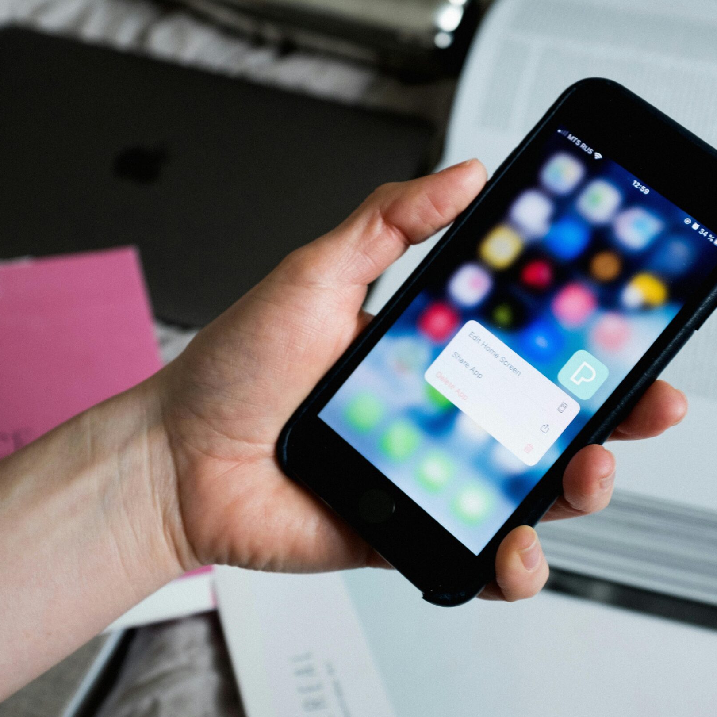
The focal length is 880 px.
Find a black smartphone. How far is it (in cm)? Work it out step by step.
Pixel: (527, 336)
Edges: (359, 531), (695, 137)
Apparent span = sqrt((695 - 359)**2 + (531 - 137)**2) = 518 px
True span ~ 13.8 cm
Distance = focal length * true span / apparent span = 880 * 13.8 / 518 = 23.4 cm
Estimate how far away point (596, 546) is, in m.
0.269
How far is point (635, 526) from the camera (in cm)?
26.9
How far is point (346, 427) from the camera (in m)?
0.243
